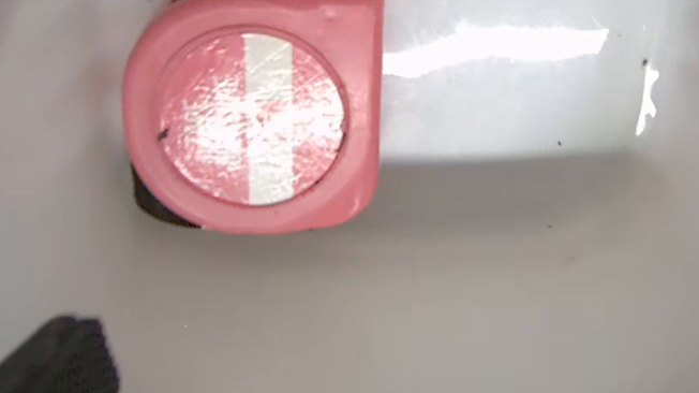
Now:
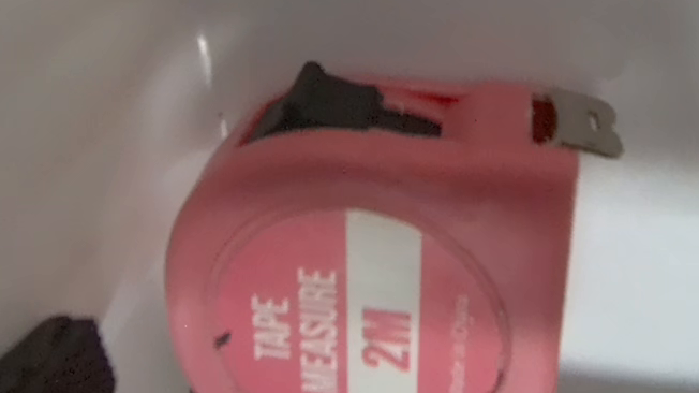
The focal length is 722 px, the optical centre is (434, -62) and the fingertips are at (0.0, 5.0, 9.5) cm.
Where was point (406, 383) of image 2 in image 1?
[285, 150]
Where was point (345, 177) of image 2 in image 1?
[240, 15]
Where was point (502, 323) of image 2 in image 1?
[343, 99]
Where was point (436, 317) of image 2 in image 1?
[302, 100]
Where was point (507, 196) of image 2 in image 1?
[341, 13]
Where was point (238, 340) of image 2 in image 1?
[174, 133]
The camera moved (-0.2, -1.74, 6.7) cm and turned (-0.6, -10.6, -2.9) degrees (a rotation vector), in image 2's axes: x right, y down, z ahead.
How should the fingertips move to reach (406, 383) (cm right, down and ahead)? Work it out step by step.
Same point in image 1: (285, 150)
Lens distortion: small
With the camera's turn undone = (285, 150) rotated by (0.6, 10.6, 2.9) degrees = (411, 133)
Disparity in y = 133 - 383 = -250 px
Pixels from centre = 133 - (-62) = 195 px
Depth = (focal length × move down - pixels from centre × move ahead) / disparity = (722 × (-1.74) - 195 × 6.7) / (-250) = (-1256.28 - 1306.5) / (-250) = -2562.78 / (-250) = 10.3 cm
Right of the camera ≈ -0.4 cm
Down from the camera ≈ 5.9 cm
Offset = (right, down, depth) - fingertips = (-0.4, 5.9, 10.3) - (0.0, 5.0, 9.5) = (-0.4, 0.9, 0.8) cm
Between the fingers? maybe
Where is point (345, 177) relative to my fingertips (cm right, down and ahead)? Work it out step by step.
Same point in image 1: (240, 15)
Lens distortion: small
With the camera's turn undone = (240, 15) rotated by (0.6, 10.6, 2.9) degrees = (375, -1)
Disparity in y = -1 - 177 = -178 px
Pixels from centre = -1 - (-62) = 61 px
Depth = (focal length × move down - pixels from centre × move ahead) / disparity = (722 × (-1.74) - 61 × 6.7) / (-178) = (-1256.28 - 408.7) / (-178) = -1664.98 / (-178) = 9.4 cm
Right of the camera ≈ -1.2 cm
Down from the camera ≈ 2.9 cm
Offset = (right, down, depth) - fingertips = (-1.2, 2.9, 9.4) - (0.0, 5.0, 9.5) = (-1.2, -2.1, -0.1) cm
Between the fingers? no
